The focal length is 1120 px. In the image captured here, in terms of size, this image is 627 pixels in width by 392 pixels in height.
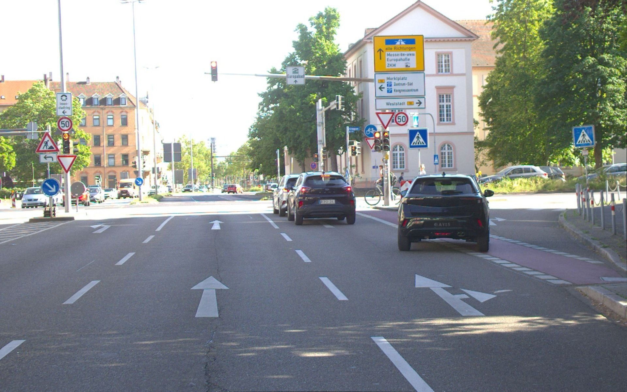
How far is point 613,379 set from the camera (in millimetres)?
8512

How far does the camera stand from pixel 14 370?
29.5 feet

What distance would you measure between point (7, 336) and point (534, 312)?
227 inches

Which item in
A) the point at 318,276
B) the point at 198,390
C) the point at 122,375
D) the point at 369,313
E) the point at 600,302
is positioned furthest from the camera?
the point at 318,276

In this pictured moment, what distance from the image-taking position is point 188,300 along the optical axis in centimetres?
1374

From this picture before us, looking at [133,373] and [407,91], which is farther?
[407,91]

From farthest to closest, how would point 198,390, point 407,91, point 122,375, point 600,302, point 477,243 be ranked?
point 407,91 → point 477,243 → point 600,302 → point 122,375 → point 198,390

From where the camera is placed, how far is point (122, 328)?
11296 mm

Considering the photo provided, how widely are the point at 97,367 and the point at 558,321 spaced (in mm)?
5149

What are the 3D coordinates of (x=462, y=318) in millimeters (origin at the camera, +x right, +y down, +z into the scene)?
(1622, 1350, 12005)

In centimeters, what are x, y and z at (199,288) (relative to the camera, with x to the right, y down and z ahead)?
(-152, 129, 1510)

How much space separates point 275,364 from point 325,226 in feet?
71.9

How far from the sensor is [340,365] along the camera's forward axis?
9.14 m

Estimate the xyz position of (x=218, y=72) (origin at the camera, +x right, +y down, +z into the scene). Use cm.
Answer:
(-376, -484, 4542)

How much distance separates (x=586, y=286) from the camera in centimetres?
1552

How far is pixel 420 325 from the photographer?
453 inches

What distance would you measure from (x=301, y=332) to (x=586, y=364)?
3015 millimetres

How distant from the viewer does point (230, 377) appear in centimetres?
858

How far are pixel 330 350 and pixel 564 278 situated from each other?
25.1 ft

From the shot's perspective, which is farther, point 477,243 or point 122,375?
point 477,243

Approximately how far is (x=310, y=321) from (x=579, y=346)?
296 centimetres

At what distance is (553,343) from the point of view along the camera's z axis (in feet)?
33.4

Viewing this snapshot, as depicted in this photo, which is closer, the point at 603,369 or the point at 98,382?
the point at 98,382
